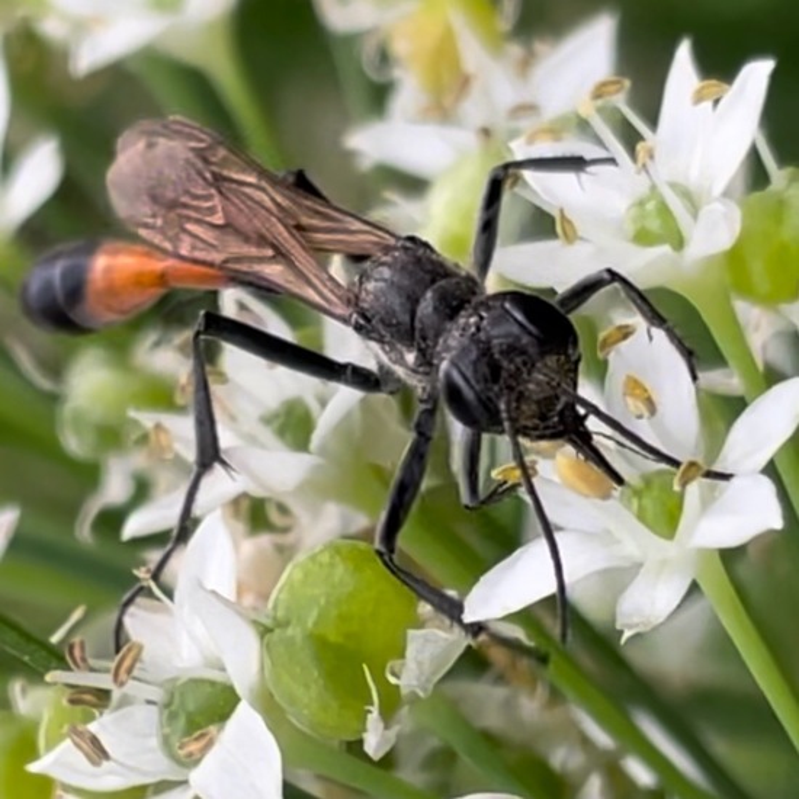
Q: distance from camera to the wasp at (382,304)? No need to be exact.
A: 0.09m
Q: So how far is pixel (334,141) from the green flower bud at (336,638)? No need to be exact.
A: 0.05m
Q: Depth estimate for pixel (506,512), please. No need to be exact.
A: 0.09m
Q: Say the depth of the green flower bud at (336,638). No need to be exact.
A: 0.08m
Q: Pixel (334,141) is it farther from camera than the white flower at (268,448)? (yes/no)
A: yes
